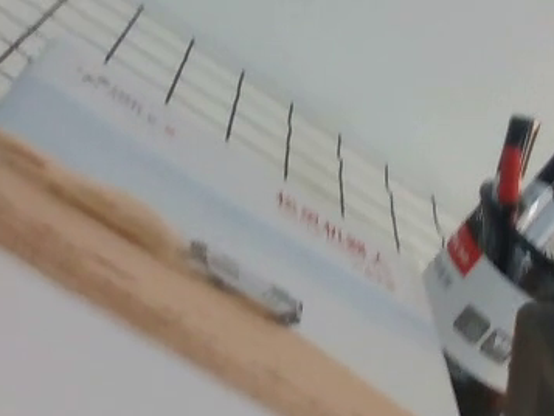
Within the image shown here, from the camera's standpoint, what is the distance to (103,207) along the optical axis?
339 mm

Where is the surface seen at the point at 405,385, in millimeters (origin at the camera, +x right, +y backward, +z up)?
(50, -374, -69)

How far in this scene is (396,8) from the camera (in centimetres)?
75.7

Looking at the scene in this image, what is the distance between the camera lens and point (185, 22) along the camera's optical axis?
77.1cm

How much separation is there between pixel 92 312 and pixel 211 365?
0.044m

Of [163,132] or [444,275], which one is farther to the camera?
[444,275]

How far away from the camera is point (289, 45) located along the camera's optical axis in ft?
2.552

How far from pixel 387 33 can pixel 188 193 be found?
418mm

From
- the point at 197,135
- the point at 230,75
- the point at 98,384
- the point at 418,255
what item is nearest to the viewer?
the point at 98,384

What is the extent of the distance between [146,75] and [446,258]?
0.852 ft

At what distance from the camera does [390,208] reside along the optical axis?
72.5 cm

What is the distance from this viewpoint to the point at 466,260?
1.651 feet

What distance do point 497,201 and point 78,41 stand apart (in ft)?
0.994

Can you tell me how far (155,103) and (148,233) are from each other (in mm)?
117

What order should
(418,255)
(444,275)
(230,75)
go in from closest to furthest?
(444,275) < (418,255) < (230,75)

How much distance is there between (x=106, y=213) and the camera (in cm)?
33.7

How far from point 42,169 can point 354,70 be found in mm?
485

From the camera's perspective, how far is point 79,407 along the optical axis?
0.824ft

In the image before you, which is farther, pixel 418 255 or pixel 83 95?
pixel 418 255

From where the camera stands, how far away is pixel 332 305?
0.391 metres

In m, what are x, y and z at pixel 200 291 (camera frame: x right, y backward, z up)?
(-0.027, -0.336, -0.030)

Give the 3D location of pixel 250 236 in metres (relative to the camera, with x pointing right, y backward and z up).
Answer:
(-0.011, -0.395, -0.012)
